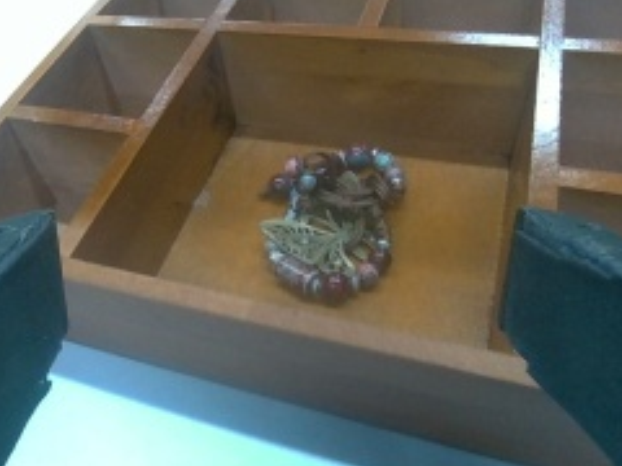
How far back from the spot at 574,252 is the spot at 234,355 along the optical axis?
7.7 centimeters

distance camera the wooden box at 304,335
13.8 centimeters

How much greater is the camera distance to the spot at 211,71 than to the spot at 333,420?
5.1 centimeters

How far into the scene is the spot at 423,255, counting from the camera?
21.0 centimeters

